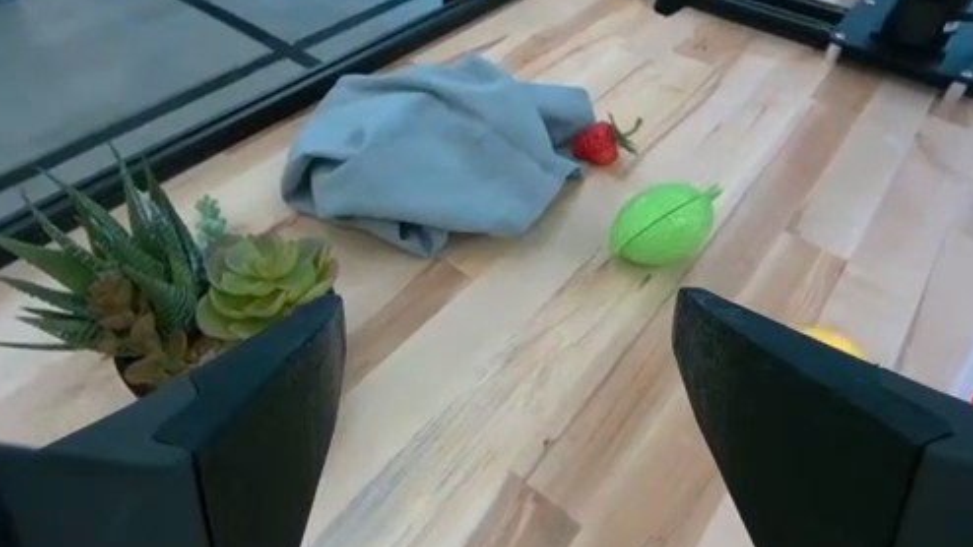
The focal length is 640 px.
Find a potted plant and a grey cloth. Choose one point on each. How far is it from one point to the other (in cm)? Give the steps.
Potted plant: pixel (168, 294), depth ≈ 26.7 cm
Grey cloth: pixel (430, 160), depth ≈ 41.2 cm
Difference across the image ≈ 12.6 cm
Depth difference = 41.2 - 26.7 = 14.5 cm
Distance = √(difference across the image² + depth difference²) = √(12.6² + 14.5²) = 19.2 cm
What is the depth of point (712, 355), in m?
0.092
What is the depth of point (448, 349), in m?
0.362
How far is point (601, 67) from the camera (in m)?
0.605
